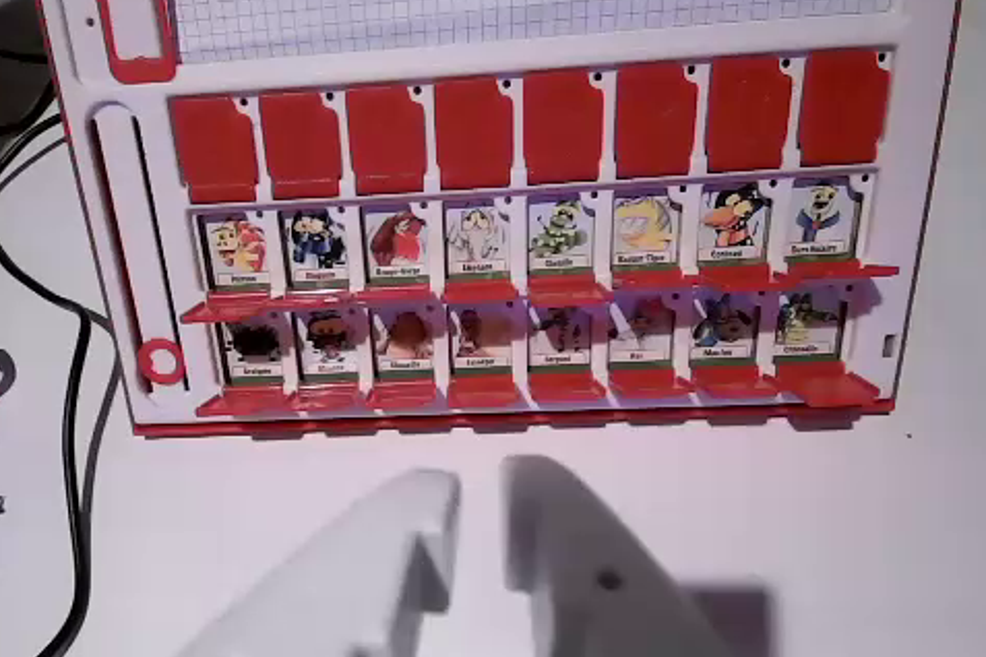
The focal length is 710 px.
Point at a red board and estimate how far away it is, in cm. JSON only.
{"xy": [565, 106], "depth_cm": 25.0}
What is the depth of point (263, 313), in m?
0.27
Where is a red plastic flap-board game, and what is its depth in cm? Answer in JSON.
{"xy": [437, 182], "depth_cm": 26.3}
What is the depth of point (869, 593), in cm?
26.1
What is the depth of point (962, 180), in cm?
33.3
